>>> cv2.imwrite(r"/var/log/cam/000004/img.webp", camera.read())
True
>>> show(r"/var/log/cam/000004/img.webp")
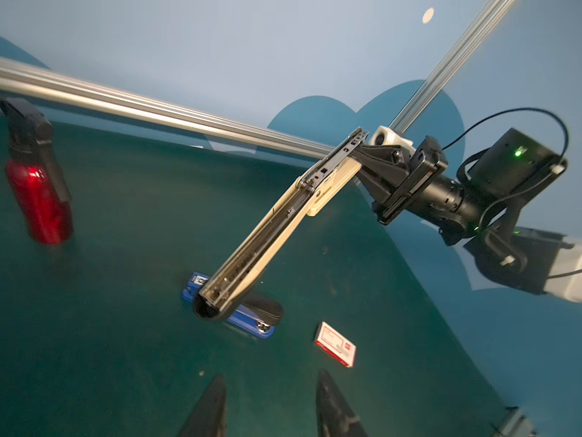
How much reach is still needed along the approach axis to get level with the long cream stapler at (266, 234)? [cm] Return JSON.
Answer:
{"result_cm": 13.5}
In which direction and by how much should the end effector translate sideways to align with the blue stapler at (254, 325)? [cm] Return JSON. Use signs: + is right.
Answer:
{"right_cm": -2.0}
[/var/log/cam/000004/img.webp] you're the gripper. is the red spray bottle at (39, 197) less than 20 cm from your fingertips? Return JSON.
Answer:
{"result": false}
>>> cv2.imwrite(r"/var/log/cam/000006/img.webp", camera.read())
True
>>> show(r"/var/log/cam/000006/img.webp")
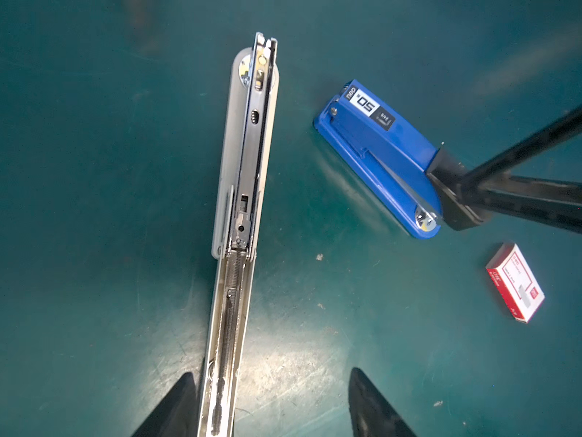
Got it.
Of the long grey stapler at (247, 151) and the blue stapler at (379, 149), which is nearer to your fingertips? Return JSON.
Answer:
{"result": "long grey stapler"}
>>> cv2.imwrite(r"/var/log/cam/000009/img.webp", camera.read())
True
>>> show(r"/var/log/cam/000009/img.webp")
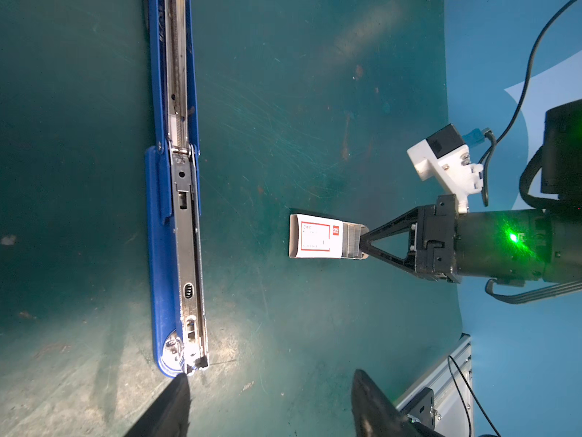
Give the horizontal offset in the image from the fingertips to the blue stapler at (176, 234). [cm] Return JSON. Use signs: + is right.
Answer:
{"right_cm": -5.6}
